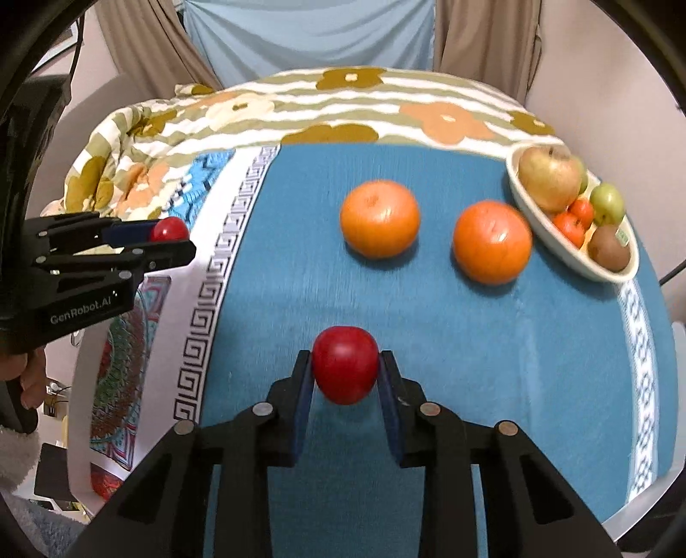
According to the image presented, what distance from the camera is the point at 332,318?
7.13 inches

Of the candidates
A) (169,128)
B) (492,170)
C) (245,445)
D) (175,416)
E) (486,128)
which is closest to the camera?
(245,445)

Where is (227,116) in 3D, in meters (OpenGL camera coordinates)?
(-0.412, 0.624, -0.704)

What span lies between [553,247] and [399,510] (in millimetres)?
237

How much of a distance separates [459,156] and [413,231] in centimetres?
17.7

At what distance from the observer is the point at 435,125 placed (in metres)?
0.608

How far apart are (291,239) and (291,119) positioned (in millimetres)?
684

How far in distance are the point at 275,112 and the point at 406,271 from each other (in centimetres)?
82.2

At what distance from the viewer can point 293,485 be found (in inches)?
5.15

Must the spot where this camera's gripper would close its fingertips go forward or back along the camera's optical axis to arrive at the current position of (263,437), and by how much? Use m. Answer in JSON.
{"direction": "back", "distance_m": 0.063}

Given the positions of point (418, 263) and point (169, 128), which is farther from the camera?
point (169, 128)

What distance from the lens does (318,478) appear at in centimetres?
13.3

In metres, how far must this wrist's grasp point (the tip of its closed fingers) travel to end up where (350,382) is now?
0.025

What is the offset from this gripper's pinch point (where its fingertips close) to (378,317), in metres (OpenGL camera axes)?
(0.022, 0.020, -0.050)

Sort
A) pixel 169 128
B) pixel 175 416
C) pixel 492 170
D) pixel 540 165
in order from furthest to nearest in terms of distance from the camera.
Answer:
pixel 169 128 → pixel 492 170 → pixel 540 165 → pixel 175 416

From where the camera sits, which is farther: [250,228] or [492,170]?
[492,170]

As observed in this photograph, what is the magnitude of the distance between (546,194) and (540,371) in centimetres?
16.0

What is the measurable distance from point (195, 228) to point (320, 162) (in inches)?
5.95

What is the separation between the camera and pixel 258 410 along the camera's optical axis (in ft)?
0.239

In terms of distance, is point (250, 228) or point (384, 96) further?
point (384, 96)

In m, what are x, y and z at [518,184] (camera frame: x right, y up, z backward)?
(0.160, 0.100, -0.187)

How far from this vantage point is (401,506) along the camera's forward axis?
4.72 inches

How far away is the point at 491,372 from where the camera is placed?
0.154 m

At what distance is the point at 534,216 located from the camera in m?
0.176

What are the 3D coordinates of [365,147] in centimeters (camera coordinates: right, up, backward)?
(2.5, 17.2, -27.6)

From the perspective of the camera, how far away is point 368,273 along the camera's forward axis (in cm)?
19.6

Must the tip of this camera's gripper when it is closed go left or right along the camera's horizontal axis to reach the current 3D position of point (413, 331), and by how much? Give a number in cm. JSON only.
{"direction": "right", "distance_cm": 4.6}
